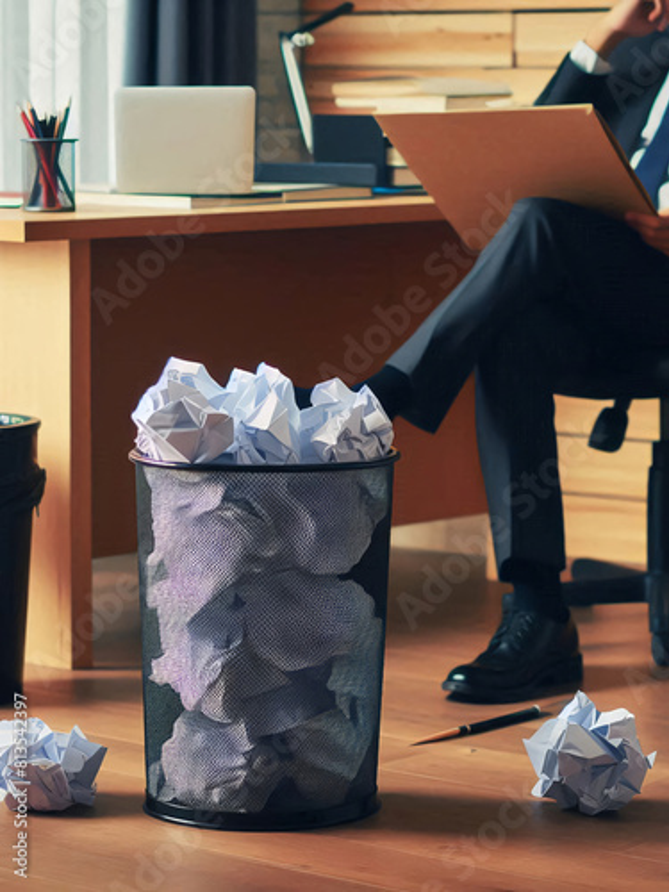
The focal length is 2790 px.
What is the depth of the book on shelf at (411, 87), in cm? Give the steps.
Opposite edges: (331, 87), (509, 87)
Physical size ≈ 31.9 cm
Size in pixels = 509 − 331 = 178 px
Depth = focal length × physical size ÷ size in pixels = 2790 × 31.9 ÷ 178 = 500.0 cm
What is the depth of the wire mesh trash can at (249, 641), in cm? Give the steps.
Opposite edges: (263, 467), (263, 829)
Physical size ≈ 36.0 cm
Size in pixels = 829 − 467 = 362 px
Depth = focal length × physical size ÷ size in pixels = 2790 × 36.0 ÷ 362 = 277.5 cm
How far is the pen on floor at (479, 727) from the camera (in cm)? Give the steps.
Opposite edges: (413, 745), (542, 711)
Physical size ≈ 16.5 cm
Size in pixels = √((542 − 413)² + (745 − 711)²) = 133 px
Depth = focal length × physical size ÷ size in pixels = 2790 × 16.5 ÷ 133 = 346.1 cm
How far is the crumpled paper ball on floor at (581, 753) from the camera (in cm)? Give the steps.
Opposite edges: (535, 797), (630, 712)
Physical size ≈ 13.4 cm
Size in pixels = √((630 − 535)² + (797 − 712)²) = 127 px
Depth = focal length × physical size ÷ size in pixels = 2790 × 13.4 ÷ 127 = 294.4 cm
